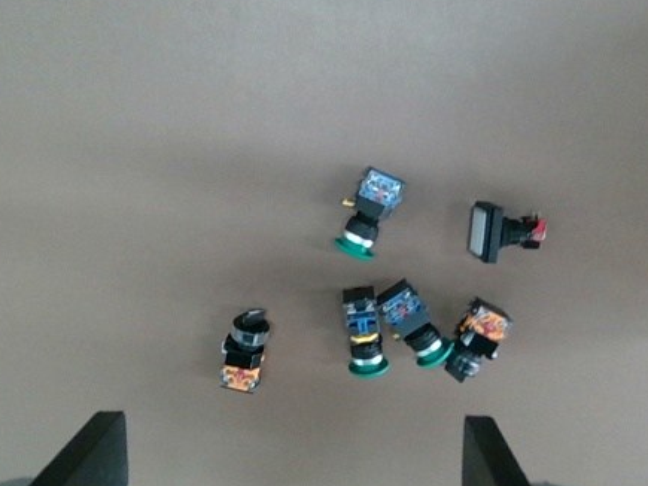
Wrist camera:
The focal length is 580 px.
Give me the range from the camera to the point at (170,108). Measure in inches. 20.0 in
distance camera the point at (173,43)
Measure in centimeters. 49.2 cm
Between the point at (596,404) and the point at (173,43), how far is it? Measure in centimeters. 52.9 cm
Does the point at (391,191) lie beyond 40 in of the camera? No
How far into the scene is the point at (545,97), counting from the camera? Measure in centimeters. 49.5 cm
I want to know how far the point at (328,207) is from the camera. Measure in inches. 20.8 in
